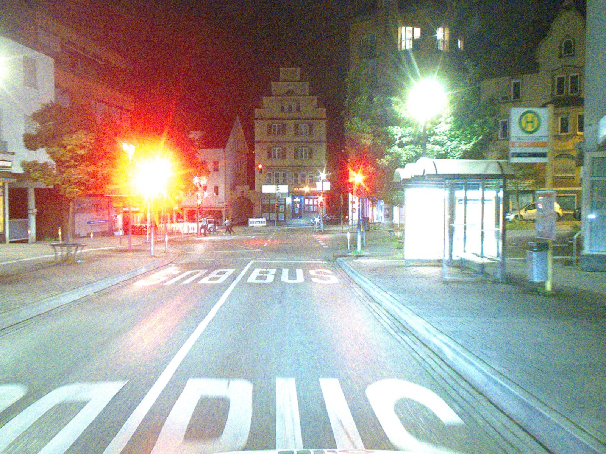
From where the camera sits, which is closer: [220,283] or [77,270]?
[220,283]

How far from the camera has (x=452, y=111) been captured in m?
19.7

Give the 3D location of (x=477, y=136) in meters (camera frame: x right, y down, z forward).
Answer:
(5.65, -2.79, 19.85)

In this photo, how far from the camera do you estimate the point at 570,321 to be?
831 cm

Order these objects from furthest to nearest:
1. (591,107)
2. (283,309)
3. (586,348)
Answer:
(591,107)
(283,309)
(586,348)

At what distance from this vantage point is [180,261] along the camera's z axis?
2265 cm

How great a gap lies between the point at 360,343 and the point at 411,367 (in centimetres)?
126

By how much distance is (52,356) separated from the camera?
696cm

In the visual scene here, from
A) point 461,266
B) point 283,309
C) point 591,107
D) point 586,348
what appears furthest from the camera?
point 461,266

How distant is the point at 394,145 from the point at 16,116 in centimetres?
2046

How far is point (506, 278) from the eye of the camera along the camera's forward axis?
45.4 feet

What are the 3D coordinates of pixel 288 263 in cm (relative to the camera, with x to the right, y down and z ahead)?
(-51, 118, 2057)

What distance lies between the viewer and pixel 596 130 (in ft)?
52.9

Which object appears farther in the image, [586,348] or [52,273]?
[52,273]

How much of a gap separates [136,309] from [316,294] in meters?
3.63

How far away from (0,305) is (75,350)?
383cm

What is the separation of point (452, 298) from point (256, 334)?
4155mm

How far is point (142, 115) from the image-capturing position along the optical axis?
172ft

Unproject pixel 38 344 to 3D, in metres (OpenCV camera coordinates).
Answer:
(-3.35, 1.41, 7.69)

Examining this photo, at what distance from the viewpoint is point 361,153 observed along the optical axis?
75.5 ft

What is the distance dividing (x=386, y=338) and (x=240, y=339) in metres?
1.89

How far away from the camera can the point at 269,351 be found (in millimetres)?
7144
